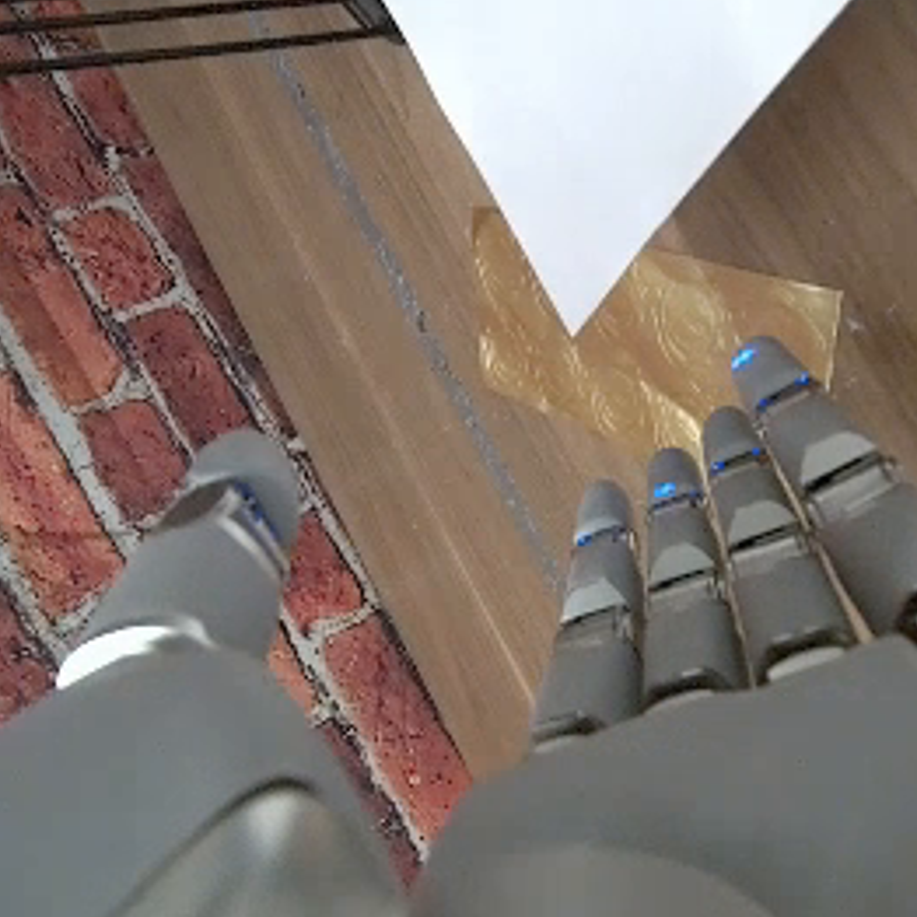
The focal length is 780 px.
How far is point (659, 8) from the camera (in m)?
0.15
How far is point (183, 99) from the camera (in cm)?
56.8
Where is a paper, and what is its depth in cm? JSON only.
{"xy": [635, 379], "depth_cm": 29.6}
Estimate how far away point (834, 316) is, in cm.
22.0
